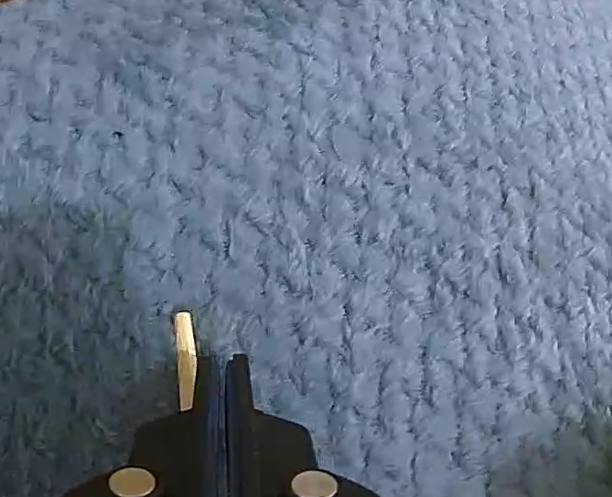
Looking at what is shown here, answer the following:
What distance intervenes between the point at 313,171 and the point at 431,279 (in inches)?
1.82

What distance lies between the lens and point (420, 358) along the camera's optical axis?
150 millimetres

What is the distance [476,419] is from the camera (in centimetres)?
14.6

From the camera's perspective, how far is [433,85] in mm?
193

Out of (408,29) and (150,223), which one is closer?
(150,223)

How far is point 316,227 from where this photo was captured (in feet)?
0.512

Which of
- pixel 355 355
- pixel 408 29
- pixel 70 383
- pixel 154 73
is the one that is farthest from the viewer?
pixel 408 29

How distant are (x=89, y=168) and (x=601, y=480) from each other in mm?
179

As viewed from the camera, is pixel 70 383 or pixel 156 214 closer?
pixel 70 383

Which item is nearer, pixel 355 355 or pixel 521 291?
pixel 355 355

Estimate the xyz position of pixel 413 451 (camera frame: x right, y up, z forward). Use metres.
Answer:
(0.029, -0.052, 0.138)

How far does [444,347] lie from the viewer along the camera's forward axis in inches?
5.99

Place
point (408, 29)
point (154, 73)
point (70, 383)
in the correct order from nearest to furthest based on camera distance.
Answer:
point (70, 383) → point (154, 73) → point (408, 29)

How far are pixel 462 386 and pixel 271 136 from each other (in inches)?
3.54

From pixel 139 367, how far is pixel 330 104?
100 mm

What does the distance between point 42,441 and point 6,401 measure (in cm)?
1.3

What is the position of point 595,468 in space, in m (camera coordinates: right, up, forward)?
(0.092, -0.067, 0.149)

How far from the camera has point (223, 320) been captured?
13.8 centimetres

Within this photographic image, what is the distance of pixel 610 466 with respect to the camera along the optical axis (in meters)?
0.151

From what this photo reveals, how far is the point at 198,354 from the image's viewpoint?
5.23 inches

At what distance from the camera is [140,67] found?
0.164m

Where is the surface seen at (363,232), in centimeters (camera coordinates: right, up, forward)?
(1.6, 0.5, 16.0)

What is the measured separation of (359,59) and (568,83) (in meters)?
0.100
